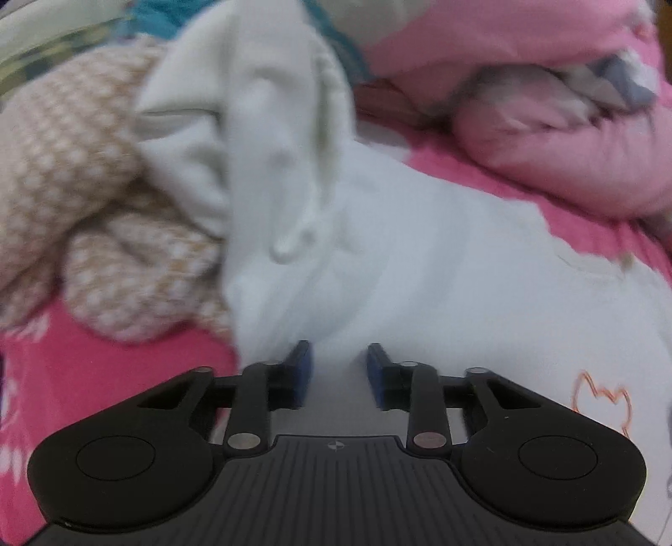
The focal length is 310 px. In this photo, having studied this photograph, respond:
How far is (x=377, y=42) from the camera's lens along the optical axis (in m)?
0.197

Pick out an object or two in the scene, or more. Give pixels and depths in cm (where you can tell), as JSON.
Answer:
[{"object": "beige checked garment", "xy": [80, 202], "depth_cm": 11.6}, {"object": "white T-shirt", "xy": [441, 269]}]

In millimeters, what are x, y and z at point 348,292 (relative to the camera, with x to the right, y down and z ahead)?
(3, 7, 161)

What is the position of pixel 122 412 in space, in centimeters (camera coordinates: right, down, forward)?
(-5.6, 3.4, 6.0)

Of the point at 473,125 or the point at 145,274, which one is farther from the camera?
the point at 473,125

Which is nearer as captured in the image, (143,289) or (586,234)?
(143,289)

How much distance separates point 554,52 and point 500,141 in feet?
0.404

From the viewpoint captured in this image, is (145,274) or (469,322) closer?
(145,274)

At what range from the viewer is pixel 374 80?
287 millimetres

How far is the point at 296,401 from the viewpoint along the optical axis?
9.6 cm

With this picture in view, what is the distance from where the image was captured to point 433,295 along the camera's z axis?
0.579 ft

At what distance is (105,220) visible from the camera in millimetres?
130

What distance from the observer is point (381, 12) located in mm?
165

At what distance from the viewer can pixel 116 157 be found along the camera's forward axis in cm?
11.6

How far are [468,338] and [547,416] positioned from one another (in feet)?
0.363

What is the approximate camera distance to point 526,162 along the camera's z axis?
28.7cm

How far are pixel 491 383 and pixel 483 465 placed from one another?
0.039 meters

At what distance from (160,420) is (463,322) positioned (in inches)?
6.38
